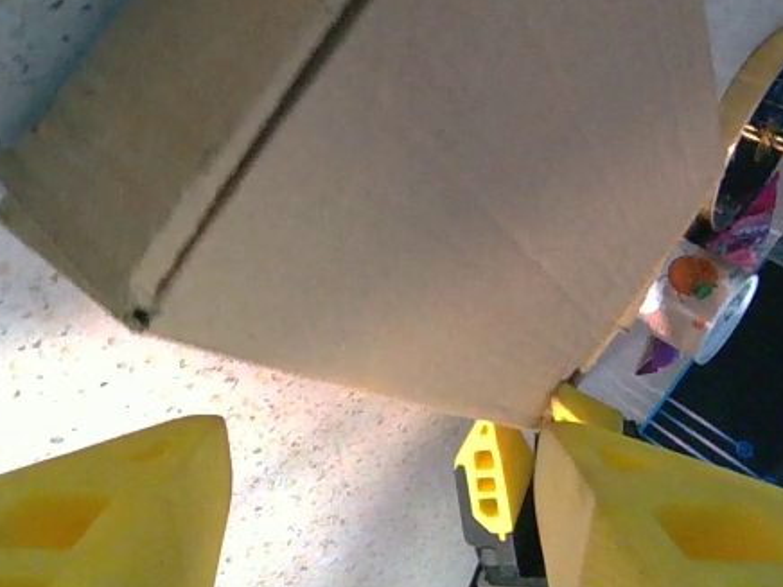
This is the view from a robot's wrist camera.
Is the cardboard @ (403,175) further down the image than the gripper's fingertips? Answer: No.
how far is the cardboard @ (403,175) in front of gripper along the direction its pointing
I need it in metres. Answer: About 0.069 m.
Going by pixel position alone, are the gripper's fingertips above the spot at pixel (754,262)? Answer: No.
